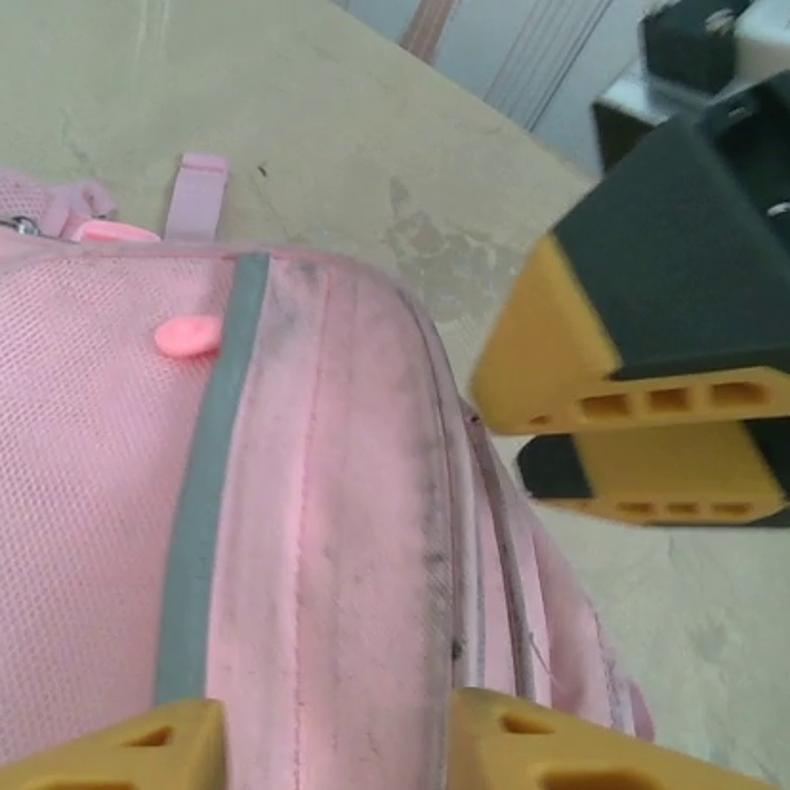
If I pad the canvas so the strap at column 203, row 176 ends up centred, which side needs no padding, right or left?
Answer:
right
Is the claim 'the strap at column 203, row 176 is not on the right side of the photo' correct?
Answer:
yes
